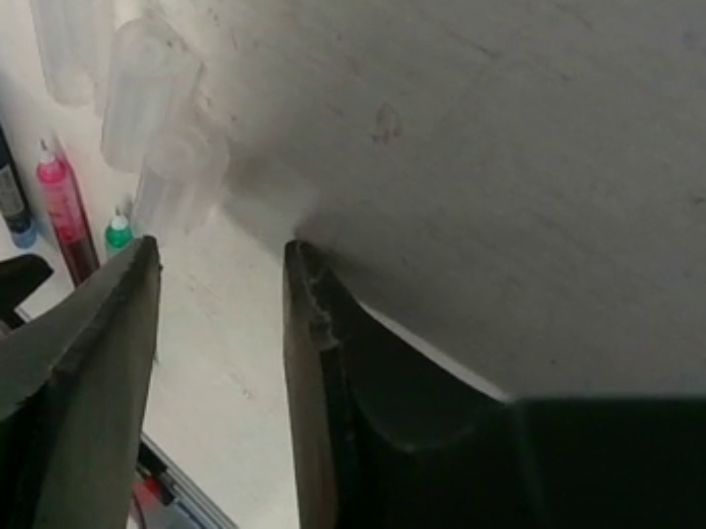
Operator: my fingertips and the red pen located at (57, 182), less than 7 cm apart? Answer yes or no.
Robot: no
